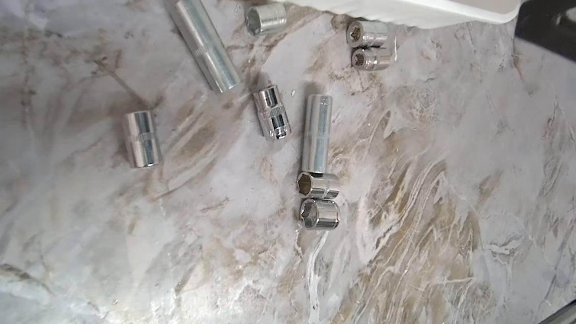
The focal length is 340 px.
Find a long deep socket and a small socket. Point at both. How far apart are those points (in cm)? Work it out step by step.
Long deep socket: at (188, 12), depth ≈ 16.6 cm
Small socket: at (315, 186), depth ≈ 21.7 cm
Difference across the image ≈ 10.8 cm
Depth difference = 21.7 − 16.6 = 5.1 cm
Total distance = √(difference across the image² + depth difference²) = √(10.8² + 5.1²) = 11.9 cm
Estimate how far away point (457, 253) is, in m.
0.343
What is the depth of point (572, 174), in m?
0.506
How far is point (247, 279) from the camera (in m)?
0.212
